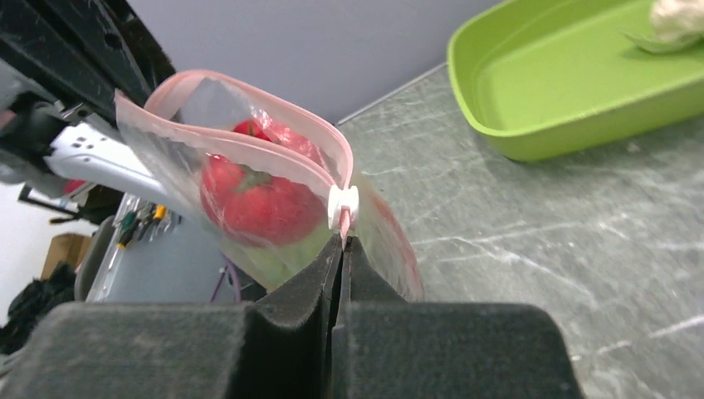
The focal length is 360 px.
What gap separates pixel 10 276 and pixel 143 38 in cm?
286.4

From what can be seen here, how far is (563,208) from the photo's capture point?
0.40 m

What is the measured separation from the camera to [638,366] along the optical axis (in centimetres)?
29.0

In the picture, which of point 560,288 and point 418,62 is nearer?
point 560,288

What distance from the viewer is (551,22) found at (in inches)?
21.41

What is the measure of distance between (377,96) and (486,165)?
34.1cm

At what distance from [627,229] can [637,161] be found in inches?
3.36

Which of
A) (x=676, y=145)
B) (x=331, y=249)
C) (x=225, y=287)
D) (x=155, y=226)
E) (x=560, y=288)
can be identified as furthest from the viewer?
(x=155, y=226)

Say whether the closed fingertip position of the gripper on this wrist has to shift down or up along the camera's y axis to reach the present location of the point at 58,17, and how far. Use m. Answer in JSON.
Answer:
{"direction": "up", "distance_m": 0.112}

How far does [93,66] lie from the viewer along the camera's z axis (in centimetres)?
19.9

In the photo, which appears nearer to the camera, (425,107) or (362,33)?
(425,107)

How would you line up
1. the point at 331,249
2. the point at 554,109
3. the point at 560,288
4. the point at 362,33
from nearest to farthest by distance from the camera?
the point at 331,249 → the point at 560,288 → the point at 554,109 → the point at 362,33

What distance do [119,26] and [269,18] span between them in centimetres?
45.3

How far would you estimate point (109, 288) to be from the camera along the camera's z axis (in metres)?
0.78

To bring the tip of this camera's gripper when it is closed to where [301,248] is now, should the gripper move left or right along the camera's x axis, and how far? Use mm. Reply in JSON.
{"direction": "left", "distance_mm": 24}

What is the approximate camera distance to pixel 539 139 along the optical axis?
1.280ft

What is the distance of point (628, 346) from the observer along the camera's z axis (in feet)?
0.98

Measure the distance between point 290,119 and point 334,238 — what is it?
7.3 cm

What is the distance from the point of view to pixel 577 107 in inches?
18.07

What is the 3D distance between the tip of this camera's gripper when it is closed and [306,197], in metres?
0.04

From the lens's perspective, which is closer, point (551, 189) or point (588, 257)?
point (588, 257)

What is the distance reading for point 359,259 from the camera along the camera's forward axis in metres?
0.12

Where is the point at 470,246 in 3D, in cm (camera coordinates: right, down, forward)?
(13.2, 5.7, 42.5)

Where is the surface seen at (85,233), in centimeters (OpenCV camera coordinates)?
(-180.1, 23.3, 235.4)

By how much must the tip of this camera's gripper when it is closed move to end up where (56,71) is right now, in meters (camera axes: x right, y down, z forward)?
(-0.156, -0.086, 0.041)

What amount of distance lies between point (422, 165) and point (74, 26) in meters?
0.43

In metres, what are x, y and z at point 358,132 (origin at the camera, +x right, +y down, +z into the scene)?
(-0.001, -0.121, 0.670)
